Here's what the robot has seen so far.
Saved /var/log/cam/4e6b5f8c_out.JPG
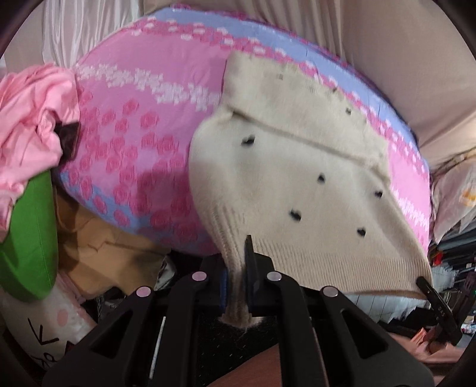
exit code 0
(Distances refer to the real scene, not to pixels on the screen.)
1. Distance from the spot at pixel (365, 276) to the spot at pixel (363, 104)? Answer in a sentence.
The spot at pixel (365, 276) lies at a distance from the spot at pixel (363, 104) of about 56.8 centimeters.
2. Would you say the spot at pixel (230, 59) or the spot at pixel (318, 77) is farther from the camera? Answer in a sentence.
As for the spot at pixel (230, 59) and the spot at pixel (318, 77), the farther away is the spot at pixel (318, 77).
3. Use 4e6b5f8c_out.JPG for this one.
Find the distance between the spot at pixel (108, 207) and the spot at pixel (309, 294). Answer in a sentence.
The actual distance between the spot at pixel (108, 207) and the spot at pixel (309, 294) is close to 29.1 centimeters.
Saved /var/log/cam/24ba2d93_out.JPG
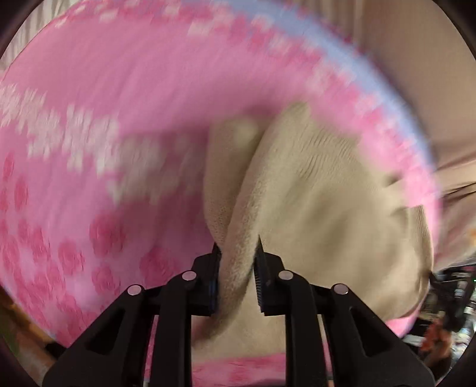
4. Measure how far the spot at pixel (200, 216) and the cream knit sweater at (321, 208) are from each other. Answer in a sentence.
The real-world distance between the spot at pixel (200, 216) and the cream knit sweater at (321, 208) is approximately 11.8 centimeters.
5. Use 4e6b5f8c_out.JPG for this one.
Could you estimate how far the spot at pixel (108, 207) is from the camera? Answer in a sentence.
The camera is separated from the spot at pixel (108, 207) by 23.7 centimeters.
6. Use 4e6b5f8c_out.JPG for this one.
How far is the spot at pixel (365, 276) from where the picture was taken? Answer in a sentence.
The z-distance from the camera to the spot at pixel (365, 276) is 16.9 centimeters.
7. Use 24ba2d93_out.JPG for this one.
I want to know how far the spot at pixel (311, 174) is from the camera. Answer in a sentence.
From where the picture was taken, the spot at pixel (311, 174) is about 16.7 centimeters away.
